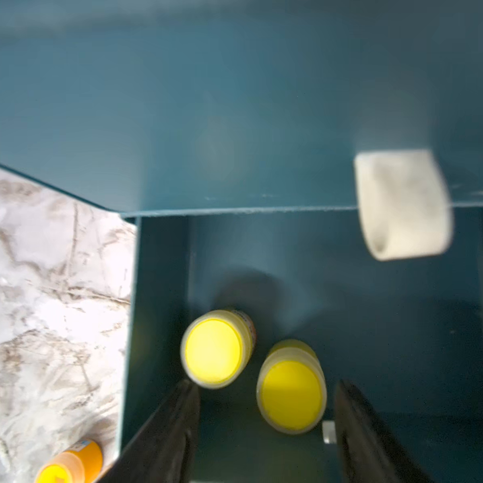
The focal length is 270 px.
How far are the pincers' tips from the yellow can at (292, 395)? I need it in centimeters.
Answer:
3.6 centimeters
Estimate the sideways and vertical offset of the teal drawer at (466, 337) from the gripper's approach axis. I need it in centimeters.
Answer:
right 11.2 centimeters, down 2.6 centimeters
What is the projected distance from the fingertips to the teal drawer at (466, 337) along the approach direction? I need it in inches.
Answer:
2.0 inches
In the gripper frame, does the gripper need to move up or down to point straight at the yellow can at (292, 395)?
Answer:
down
